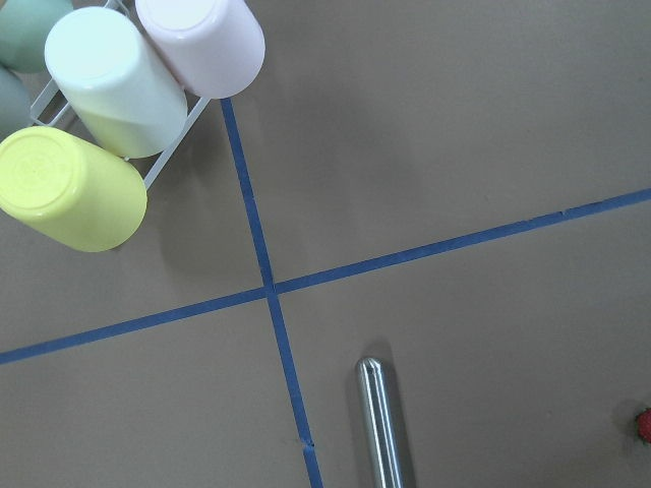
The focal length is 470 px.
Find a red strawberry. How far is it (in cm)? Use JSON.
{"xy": [643, 419], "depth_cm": 38.5}
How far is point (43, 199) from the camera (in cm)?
26.8
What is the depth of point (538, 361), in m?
0.407
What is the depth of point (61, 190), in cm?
26.9
